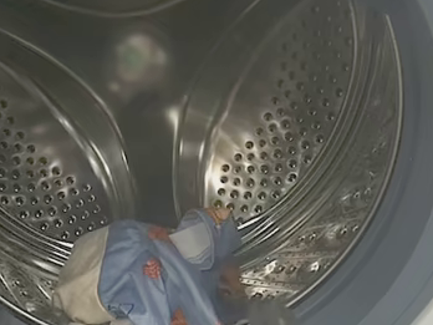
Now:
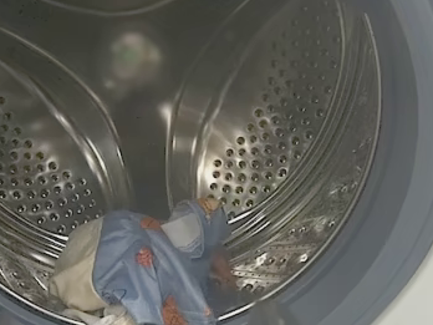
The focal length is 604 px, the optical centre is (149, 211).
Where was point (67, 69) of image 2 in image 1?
[71, 71]
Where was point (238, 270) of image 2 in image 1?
[246, 278]
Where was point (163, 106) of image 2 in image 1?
[170, 110]
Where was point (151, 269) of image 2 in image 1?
[159, 281]
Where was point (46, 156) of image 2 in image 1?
[49, 161]
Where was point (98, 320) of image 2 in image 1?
out of view
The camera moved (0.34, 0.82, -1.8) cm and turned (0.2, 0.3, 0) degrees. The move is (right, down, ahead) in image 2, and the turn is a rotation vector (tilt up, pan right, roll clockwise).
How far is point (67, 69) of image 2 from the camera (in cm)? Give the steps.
Match in image 1: (71, 71)
Lens distortion: small
With the camera's turn undone = (71, 71) rotated by (-0.2, -0.3, 0) degrees = (68, 73)
Disparity in y = 73 - 69 = 4 px, too small to triangulate
Depth ≈ 57.3 cm
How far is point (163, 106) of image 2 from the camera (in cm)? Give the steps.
Match in image 1: (170, 110)
Lens distortion: small
With the camera's turn undone = (170, 110) rotated by (-0.2, -0.3, 0) degrees = (167, 112)
Disparity in y = 112 - 106 = 6 px, too small to triangulate
Depth ≈ 59.5 cm
